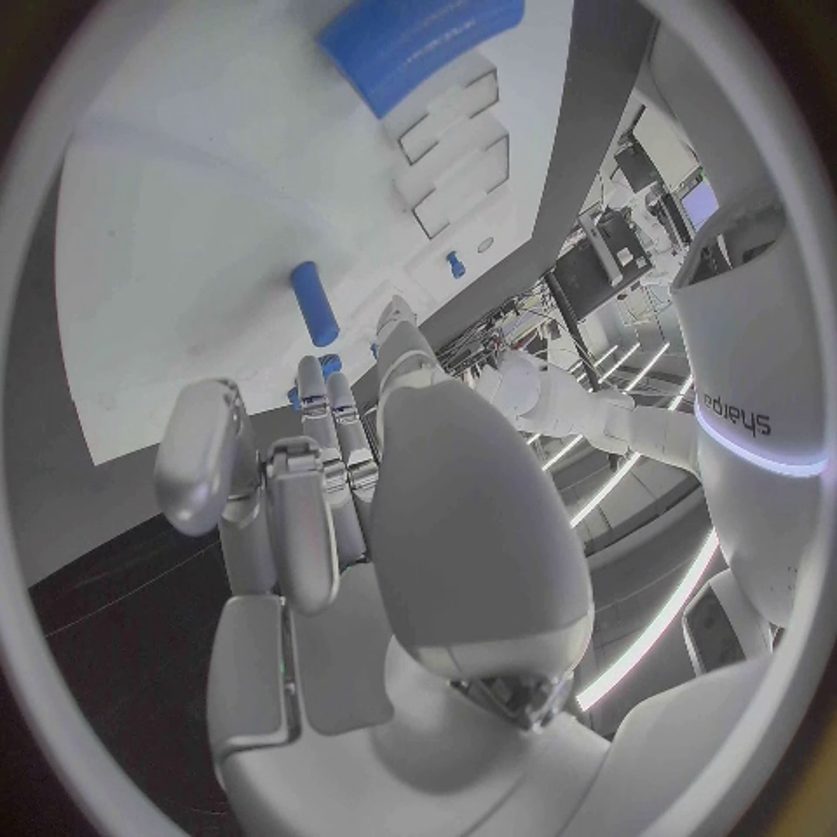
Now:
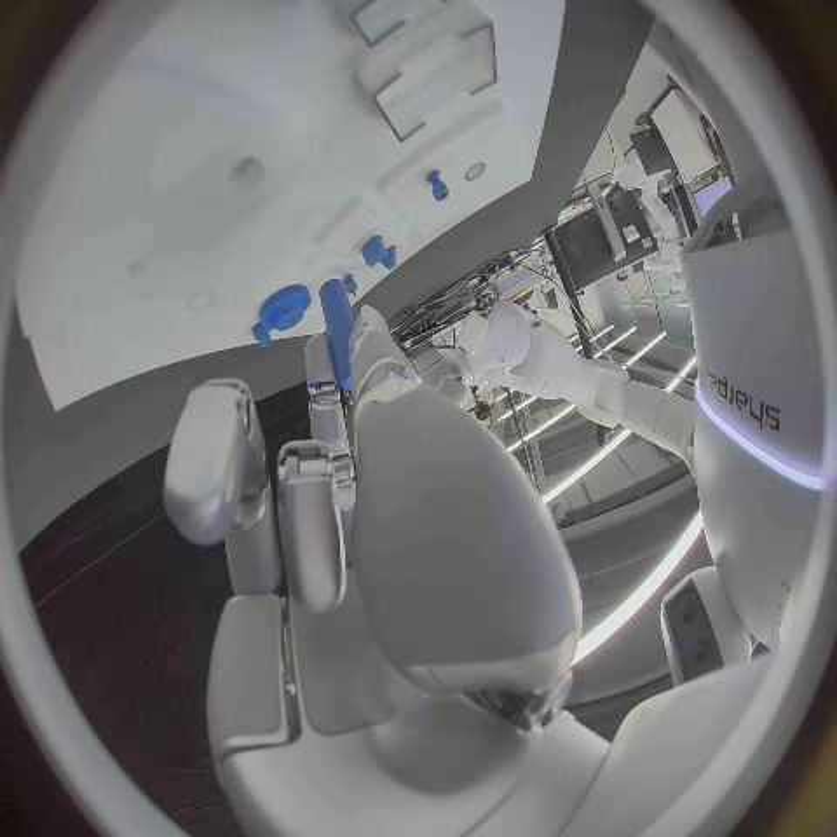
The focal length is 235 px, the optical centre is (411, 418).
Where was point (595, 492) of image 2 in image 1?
[613, 517]
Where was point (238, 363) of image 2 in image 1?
[271, 423]
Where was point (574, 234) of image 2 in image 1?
[571, 267]
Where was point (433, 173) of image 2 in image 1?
[451, 254]
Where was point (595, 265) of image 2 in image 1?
[594, 294]
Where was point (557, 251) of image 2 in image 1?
[557, 290]
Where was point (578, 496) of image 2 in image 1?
[596, 523]
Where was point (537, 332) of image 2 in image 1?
[546, 376]
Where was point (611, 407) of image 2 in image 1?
[619, 434]
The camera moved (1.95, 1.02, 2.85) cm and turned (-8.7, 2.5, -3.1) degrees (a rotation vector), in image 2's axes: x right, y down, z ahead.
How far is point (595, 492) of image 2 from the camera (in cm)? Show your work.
In image 1: (613, 517)
Lens distortion: too large to triangulate
Depth ~ 263.2 cm
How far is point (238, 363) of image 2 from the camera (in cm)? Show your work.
In image 1: (271, 423)
Lens distortion: too large to triangulate
Depth ~ 30.1 cm
